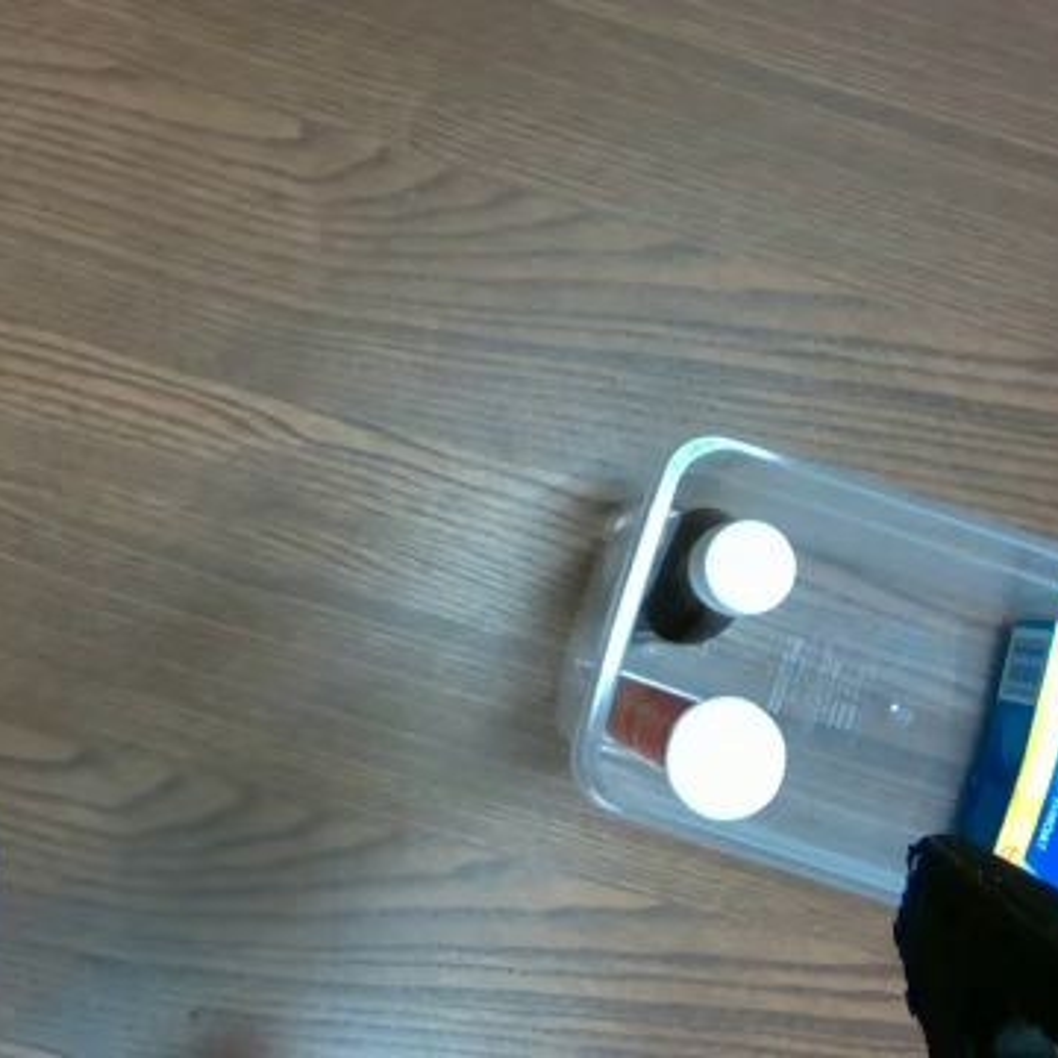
The container seen at column 865, row 662 is staying where it is; to get the round white cap seen at column 727, row 739 there, must it go farther from the camera or closer to it? farther
If the gripper fingers can only open to 2.1 cm, is the round white cap seen at column 727, row 739 narrow enough to fit between them? Answer yes or no. no
